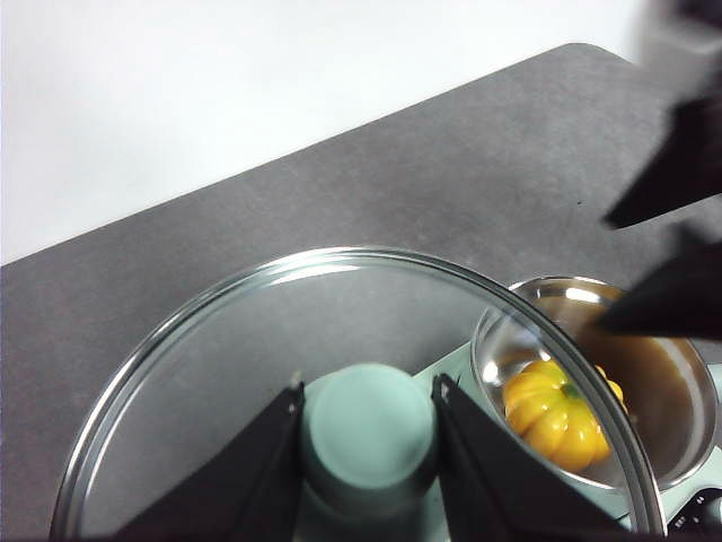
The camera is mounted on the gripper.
Prompt: Let me check the distance from the spot at pixel (284, 376) to the spot at pixel (170, 233).
A: 23.1 cm
B: 11.0 cm
C: 48.7 cm
Response: C

Prompt: Work out how far the spot at pixel (643, 296) is from the camera's viewpoint.
A: 42.0 cm
B: 10.0 cm
C: 86.3 cm
D: 20.5 cm
Response: D

Prompt: What is the distance between the spot at pixel (358, 49) and the spot at pixel (694, 178), measured point to point?
A: 52.5 cm
B: 27.3 cm
C: 14.2 cm
Response: A

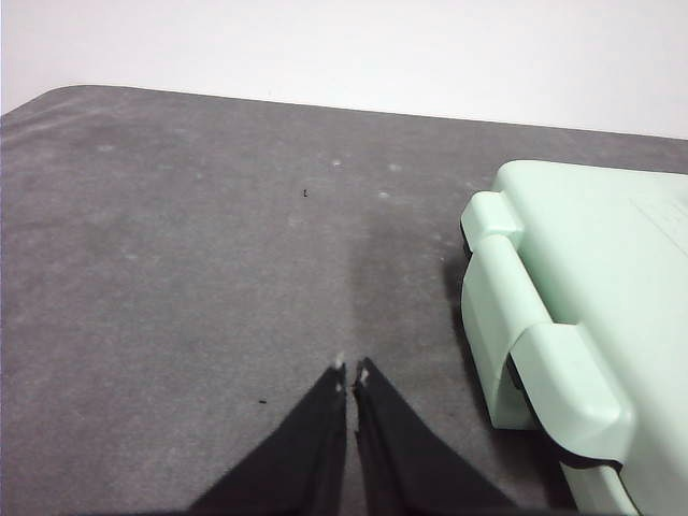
Prompt: Let me check the distance from the spot at pixel (91, 485) to the spot at pixel (481, 382).
A: 19.2 cm
B: 10.0 cm
C: 5.2 cm
D: 2.7 cm
Response: A

Prompt: Work out how far the spot at pixel (562, 283) is from the camera's viewpoint.
A: 10.9 cm
B: 47.5 cm
C: 99.2 cm
D: 22.8 cm
Response: D

Prompt: What is the distance between the spot at pixel (295, 438) and the spot at pixel (252, 205), measured point to point?
A: 36.3 cm
B: 23.6 cm
C: 55.8 cm
D: 85.8 cm
Response: A

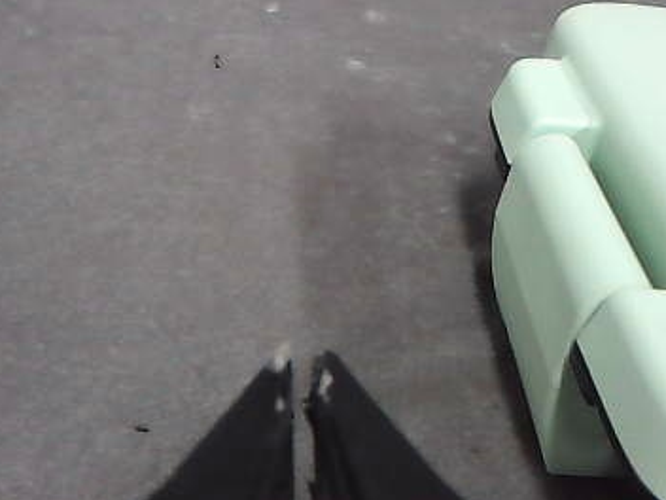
Prompt: Let me check the distance from the spot at pixel (394, 103) to the spot at pixel (648, 65).
A: 31.4 cm
B: 116.6 cm
C: 16.3 cm
D: 60.5 cm
Response: C

Prompt: Work out how far the spot at pixel (648, 65) is from the camera's viewpoint.
A: 13.4 cm
B: 29.3 cm
C: 141.3 cm
D: 64.4 cm
Response: B

Prompt: What is the distance between the spot at pixel (114, 377) and the spot at pixel (613, 27), measured point to point?
A: 21.6 cm
B: 10.5 cm
Response: A

